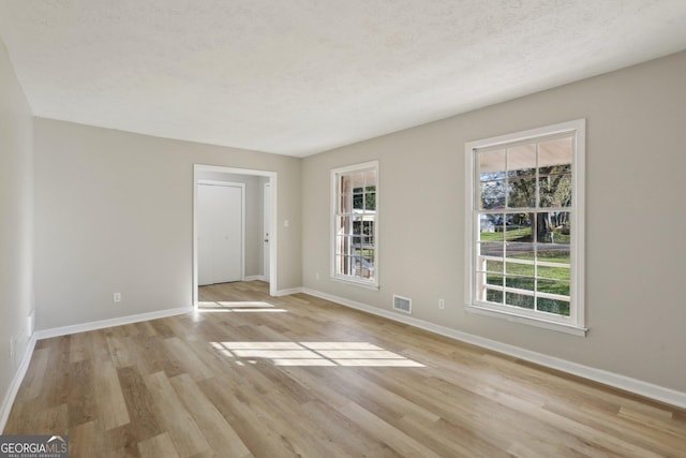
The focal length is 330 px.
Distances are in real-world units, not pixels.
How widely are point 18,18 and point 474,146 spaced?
3.76 metres

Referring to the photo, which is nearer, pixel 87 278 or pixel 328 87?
pixel 328 87

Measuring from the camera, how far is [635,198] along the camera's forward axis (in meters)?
2.62

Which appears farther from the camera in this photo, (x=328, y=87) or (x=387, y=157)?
(x=387, y=157)

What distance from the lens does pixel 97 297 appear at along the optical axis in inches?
165

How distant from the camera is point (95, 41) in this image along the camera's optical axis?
7.41 feet

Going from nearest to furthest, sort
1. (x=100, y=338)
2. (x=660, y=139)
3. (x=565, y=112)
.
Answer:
1. (x=660, y=139)
2. (x=565, y=112)
3. (x=100, y=338)

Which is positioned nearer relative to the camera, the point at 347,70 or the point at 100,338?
the point at 347,70

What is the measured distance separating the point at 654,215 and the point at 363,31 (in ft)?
8.33

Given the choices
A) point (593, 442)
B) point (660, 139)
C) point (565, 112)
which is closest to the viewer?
point (593, 442)

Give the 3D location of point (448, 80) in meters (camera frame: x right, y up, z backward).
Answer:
(0.91, 1.28, -2.89)

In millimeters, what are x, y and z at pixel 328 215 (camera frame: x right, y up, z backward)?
(-248, 239, -5750)

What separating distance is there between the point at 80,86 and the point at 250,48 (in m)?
1.82

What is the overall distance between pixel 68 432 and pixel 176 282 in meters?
2.86

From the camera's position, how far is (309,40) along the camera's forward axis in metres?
2.25

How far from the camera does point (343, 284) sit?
5.44 m

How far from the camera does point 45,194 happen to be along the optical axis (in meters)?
3.87

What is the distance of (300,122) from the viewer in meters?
4.09

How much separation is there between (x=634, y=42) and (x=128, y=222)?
17.7 ft

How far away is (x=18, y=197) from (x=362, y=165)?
12.5ft

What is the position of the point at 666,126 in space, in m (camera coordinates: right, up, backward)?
(2.40, 0.76, -2.49)

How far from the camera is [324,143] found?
5164mm

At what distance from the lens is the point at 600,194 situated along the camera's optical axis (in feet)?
9.15
